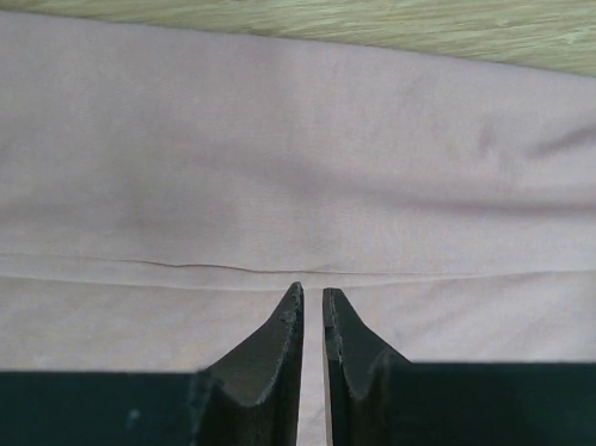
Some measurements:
<question>Depth of pixel (x=329, y=351) from the viewer (millimeters)?</question>
<answer>92 millimeters</answer>
<question>Say the depth of pixel (x=335, y=190). (in millimeters)</question>
<answer>226 millimeters</answer>
<question>Estimate how far from the lens pixel (x=345, y=142) is. (in millimeters)</question>
<answer>224 millimeters</answer>
<question>quick check: pixel (x=358, y=373) or pixel (x=397, y=141) closer to cam?</question>
<answer>Pixel (x=358, y=373)</answer>
<question>What is the distance between the camera and pixel (x=428, y=328) (millimeters)?</question>
<answer>246 millimeters</answer>
<question>Find the distance between pixel (x=535, y=274) and the camera. (in millimeters)</question>
<answer>248 millimeters</answer>
